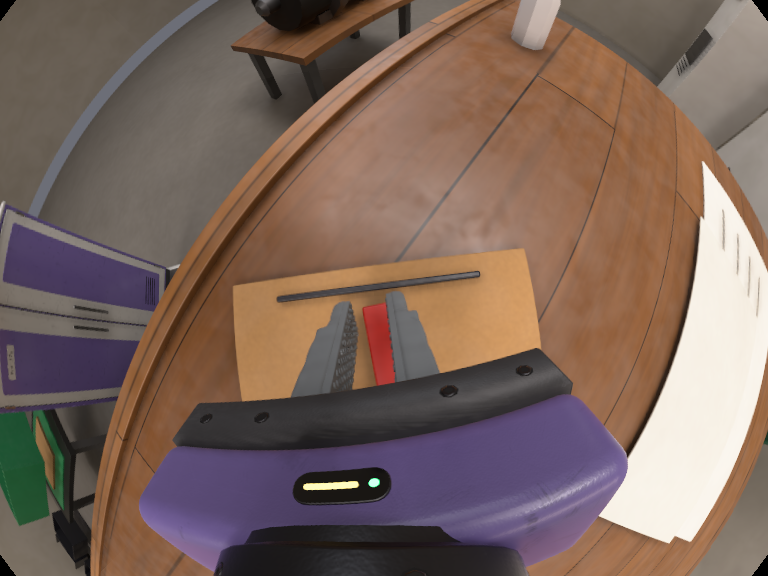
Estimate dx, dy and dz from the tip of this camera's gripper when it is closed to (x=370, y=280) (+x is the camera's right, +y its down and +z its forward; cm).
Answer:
(-0.3, -2.3, 5.4)

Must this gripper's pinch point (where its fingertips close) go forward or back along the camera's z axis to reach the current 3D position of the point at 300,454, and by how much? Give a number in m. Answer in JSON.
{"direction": "back", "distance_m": 0.133}

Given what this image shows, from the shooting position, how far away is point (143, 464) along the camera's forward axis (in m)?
0.22

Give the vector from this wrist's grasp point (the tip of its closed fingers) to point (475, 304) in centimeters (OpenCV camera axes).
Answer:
(8.6, -0.3, 4.6)

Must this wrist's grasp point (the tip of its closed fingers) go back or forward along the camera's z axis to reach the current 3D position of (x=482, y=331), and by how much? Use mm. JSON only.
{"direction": "forward", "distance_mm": 42}

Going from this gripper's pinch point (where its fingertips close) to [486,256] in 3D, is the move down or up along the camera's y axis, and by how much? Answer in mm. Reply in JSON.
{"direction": "up", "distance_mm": 45}

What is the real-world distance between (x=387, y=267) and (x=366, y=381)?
98 millimetres

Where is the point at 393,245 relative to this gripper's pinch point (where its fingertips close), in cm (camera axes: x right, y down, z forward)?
(1.7, -5.5, 6.7)

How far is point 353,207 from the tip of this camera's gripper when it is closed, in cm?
12.2

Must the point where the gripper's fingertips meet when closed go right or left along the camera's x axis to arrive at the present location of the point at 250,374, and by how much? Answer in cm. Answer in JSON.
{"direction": "left", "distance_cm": 11.5}

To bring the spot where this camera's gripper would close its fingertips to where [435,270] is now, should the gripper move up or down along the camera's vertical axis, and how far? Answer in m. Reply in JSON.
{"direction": "up", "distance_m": 0.032}

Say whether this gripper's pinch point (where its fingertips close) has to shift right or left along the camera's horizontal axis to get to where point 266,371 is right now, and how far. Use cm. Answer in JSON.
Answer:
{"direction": "left", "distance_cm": 9.8}

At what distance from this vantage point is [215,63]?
4.718 ft

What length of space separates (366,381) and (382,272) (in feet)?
0.30

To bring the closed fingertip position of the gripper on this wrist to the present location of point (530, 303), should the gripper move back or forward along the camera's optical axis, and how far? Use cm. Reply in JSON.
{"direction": "forward", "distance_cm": 4.3}

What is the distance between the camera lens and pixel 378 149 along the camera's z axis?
0.27 metres

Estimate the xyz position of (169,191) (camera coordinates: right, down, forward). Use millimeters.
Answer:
(-1233, -555, 1225)

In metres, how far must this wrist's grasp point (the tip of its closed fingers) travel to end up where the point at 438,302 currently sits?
0.07

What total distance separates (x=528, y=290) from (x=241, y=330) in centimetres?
26.5

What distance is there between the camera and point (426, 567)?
0.02 meters
